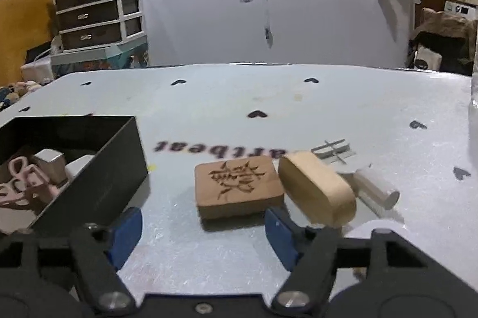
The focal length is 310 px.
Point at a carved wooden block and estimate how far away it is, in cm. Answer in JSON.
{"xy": [237, 188], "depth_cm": 25.6}
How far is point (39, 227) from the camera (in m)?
0.177
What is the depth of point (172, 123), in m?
0.429
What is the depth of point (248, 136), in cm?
37.1
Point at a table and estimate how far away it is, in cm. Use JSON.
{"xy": [281, 107], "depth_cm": 43.4}
